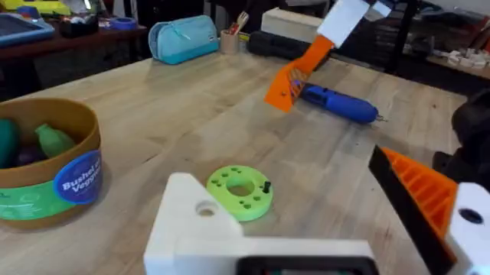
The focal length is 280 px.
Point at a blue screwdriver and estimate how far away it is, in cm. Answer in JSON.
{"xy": [349, 107], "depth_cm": 55.7}
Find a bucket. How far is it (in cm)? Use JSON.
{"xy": [50, 188], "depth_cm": 27.3}
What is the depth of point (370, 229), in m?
0.355
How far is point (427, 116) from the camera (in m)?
0.629
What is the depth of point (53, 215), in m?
0.296
